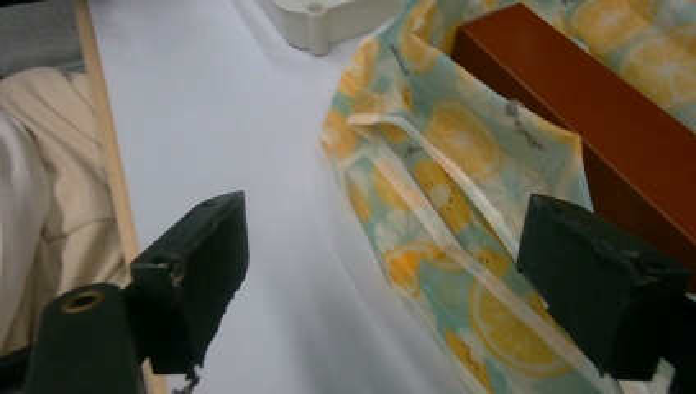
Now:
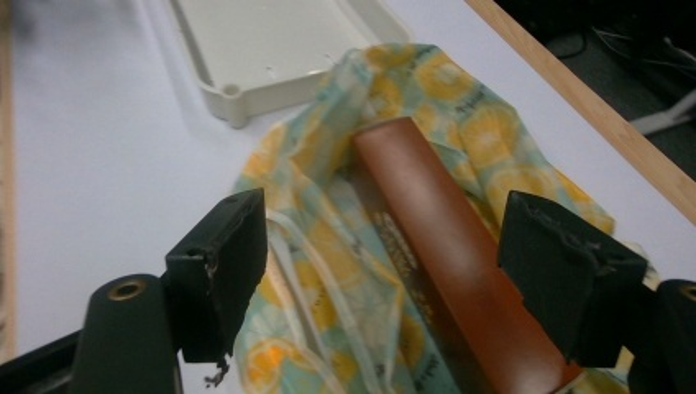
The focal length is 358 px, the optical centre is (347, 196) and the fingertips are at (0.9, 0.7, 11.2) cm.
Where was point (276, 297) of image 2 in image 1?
[401, 201]
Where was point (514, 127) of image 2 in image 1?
out of view
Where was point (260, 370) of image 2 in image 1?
[398, 273]
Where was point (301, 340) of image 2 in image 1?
[442, 237]
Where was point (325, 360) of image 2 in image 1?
[474, 256]
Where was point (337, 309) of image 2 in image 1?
[475, 204]
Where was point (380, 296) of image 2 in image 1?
[530, 177]
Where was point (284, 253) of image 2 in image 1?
[396, 161]
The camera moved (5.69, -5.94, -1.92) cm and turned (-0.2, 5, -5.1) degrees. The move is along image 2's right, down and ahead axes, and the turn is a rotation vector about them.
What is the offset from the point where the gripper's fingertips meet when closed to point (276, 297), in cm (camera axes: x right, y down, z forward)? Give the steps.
Match in image 1: (401, 201)
Lens distortion: small
With the camera's turn undone = (401, 201) rotated by (0.2, -5, 5.1) degrees = (369, 203)
Disparity in y = 203 − 297 = -94 px
Pixels from centre = 203 − 196 = 7 px
Depth = (focal length × move down − pixels from centre × move ahead) ÷ disparity = (358 × (-5.94) − 7 × (-1.92)) ÷ (-94) = (-2126.52 − (-13.44)) ÷ (-94) = -2113.08 ÷ (-94) = 22.5 cm
Right of the camera = (x − centre x) × depth ÷ focal length = (276 − 347) × 22.5 ÷ 358 = -4.5 cm
Down from the camera = (y − centre y) × depth ÷ focal length = (297 − 196) × 22.5 ÷ 358 = 6.3 cm
From the fingertips = (right, down, depth) − fingertips = (-4.5, 6.3, 22.5) − (0.9, 0.7, 11.2) = (-5.4, 5.6, 11.3) cm
Between the fingers? no
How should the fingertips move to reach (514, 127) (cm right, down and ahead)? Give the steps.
Match in image 1: out of view, so can't triangulate
Depth ≈ 25.1 cm
Right of the camera = (x − centre x) × depth ÷ focal length = (514 − 347) × 25.1 ÷ 358 = 11.7 cm
Down from the camera = (y − centre y) × depth ÷ focal length = (127 − 196) × 25.1 ÷ 358 = -4.8 cm
From the fingertips = (right, down, depth) − fingertips = (11.7, -4.8, 25.1) − (0.9, 0.7, 11.2) = (10.8, -5.5, 13.9) cm
Between the fingers? no
